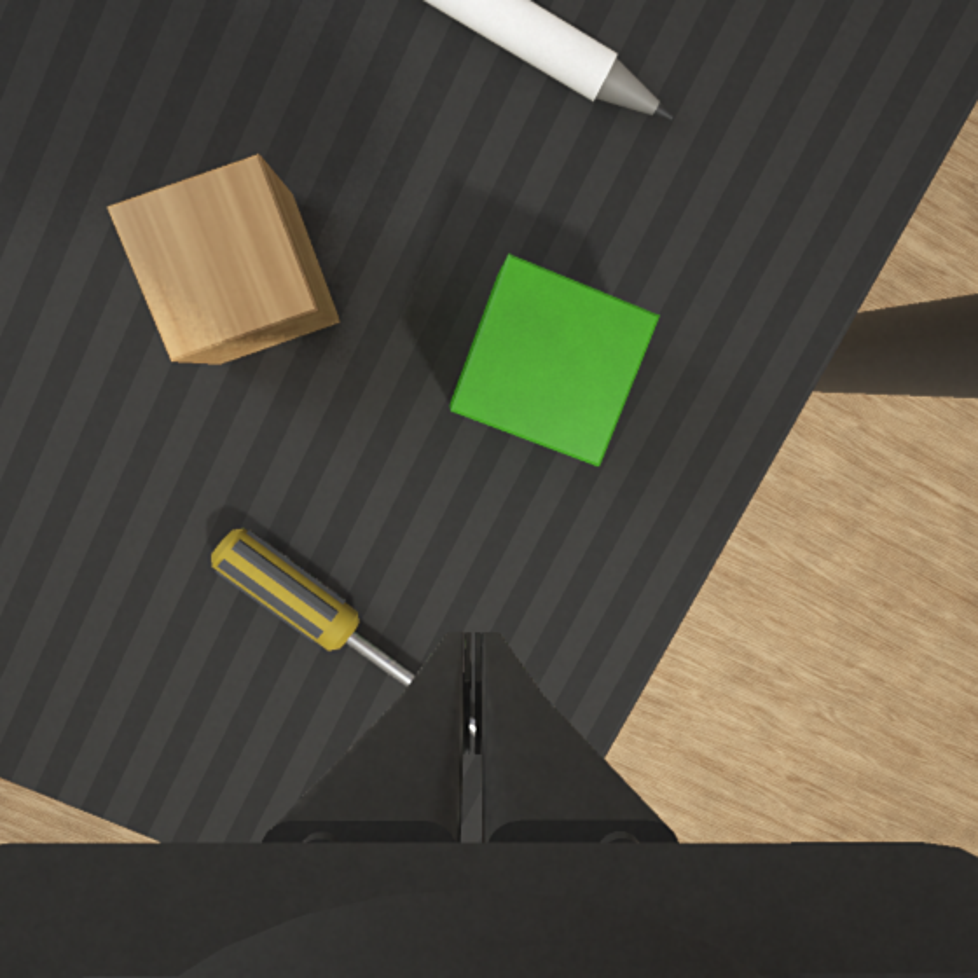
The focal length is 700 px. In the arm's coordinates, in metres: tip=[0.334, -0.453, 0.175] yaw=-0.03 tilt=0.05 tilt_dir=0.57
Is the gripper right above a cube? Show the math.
Cube: pixel (552, 360)
Going straight down, the gripper lands at: (461, 536)
Error right in the image ≈ 0.030 m
Error up in the image ≈ 0.072 m
Image right, in the arm's axes = (cos(yaw), sin(yaw)) = (cos(-0.03), sin(-0.03)) = (1.000, -0.030)
Image up, in the arm's axes = (-sin(yaw), cos(yaw)) = (0.030, 1.000)
Move = error right × image right + error up × image up = 0.030 × (1.000, -0.030) + 0.072 × (0.030, 1.000) = (0.032, 0.071) m
Target = tip + move = (0.334, -0.453) + (0.032, 0.071) = (0.366, -0.382) m
Length of the move = √(0.032² + 0.071²) = 0.078 m
Lined up (within 0.02 m)? 0.078 ≥ 0.02, so no
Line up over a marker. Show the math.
Marker: pixel (556, 49)
Going straight down, the gripper lands at: (461, 536)
Error right in the image ≈ 0.033 m
Error up in the image ≈ 0.184 m
Image right, in the arm's axes = (cos(yaw), sin(yaw)) = (cos(-0.03), sin(-0.03)) = (1.000, -0.030)
Image up, in the arm's axes = (-sin(yaw), cos(yaw)) = (0.030, 1.000)
Move = error right × image right + error up × image up = 0.033 × (1.000, -0.030) + 0.184 × (0.030, 1.000) = (0.039, 0.183) m
Target = tip + move = (0.334, -0.453) + (0.039, 0.183) = (0.373, -0.270) m
Length of the move = √(0.039² + 0.183²) = 0.187 m
Lined up before the move (within 0.02 m)? 0.187 ≥ 0.02, so no
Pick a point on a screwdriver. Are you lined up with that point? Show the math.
Screwdriver: pixel (299, 598)
Going straight down, the gripper lands at: (461, 536)
Error right in the image ≈ -0.063 m
Error up in the image ≈ -0.021 m
Image right, in the arm's axes = (cos(yaw), sin(yaw)) = (cos(-0.03), sin(-0.03)) = (1.000, -0.030)
Image up, in the arm's axes = (-sin(yaw), cos(yaw)) = (0.030, 1.000)
Move = error right × image right + error up × image up = -0.063 × (1.000, -0.030) + (-0.021) × (0.030, 1.000) = (-0.064, -0.019) m
Target = tip + move = (0.334, -0.453) + (-0.064, -0.019) = (0.270, -0.472) m
Length of the move = √((-0.064)² + (-0.019)²) = 0.067 m
Lined up (within 0.02 m)? 0.067 ≥ 0.02, so no
